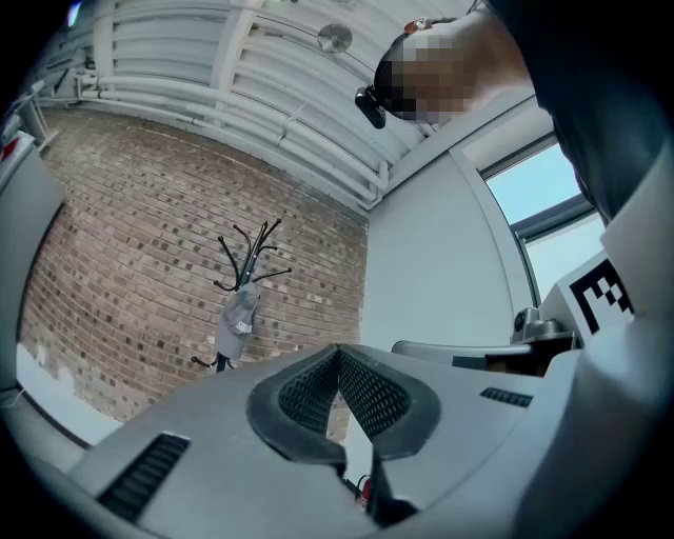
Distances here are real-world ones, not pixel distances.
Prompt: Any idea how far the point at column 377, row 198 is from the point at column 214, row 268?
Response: It comes to 5.0 ft.

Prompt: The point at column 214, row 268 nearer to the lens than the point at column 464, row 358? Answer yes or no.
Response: No.

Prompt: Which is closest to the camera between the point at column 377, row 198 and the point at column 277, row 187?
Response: the point at column 277, row 187

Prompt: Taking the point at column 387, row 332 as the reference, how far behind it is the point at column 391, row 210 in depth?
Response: The gap is 1.4 ft.

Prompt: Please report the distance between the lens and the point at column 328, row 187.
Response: Looks like 5.1 ft.

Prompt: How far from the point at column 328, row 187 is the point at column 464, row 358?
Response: Best guess: 5.7 ft.

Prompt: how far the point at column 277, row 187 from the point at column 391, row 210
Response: Looks like 3.7 ft.

